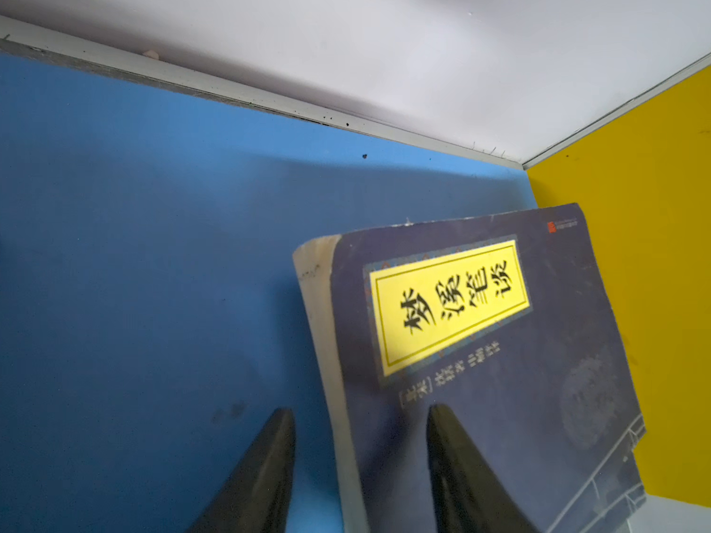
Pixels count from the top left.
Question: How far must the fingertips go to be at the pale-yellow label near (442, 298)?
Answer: 47 millimeters

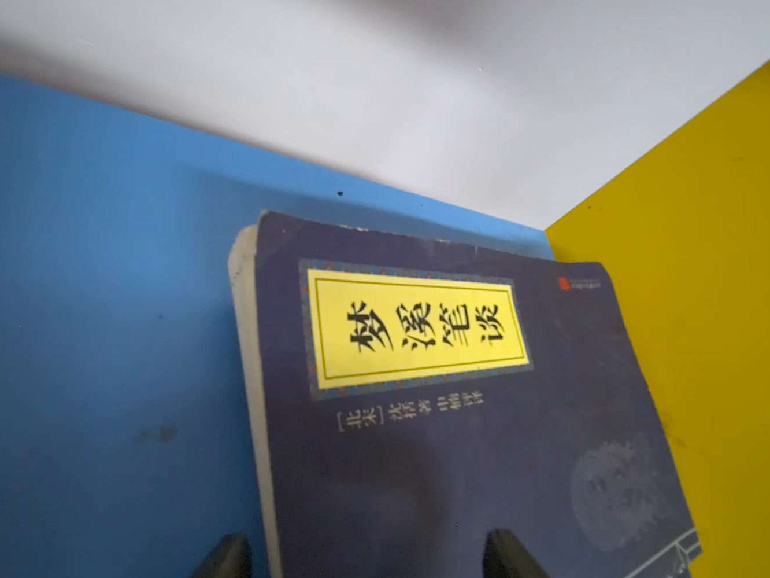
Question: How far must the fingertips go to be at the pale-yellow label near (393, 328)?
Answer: 59 millimeters

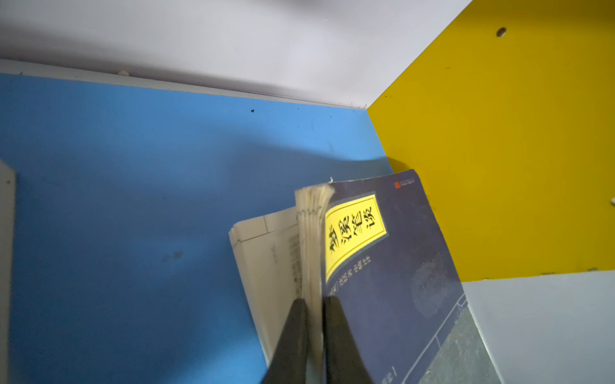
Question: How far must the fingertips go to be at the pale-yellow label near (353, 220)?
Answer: 57 millimeters

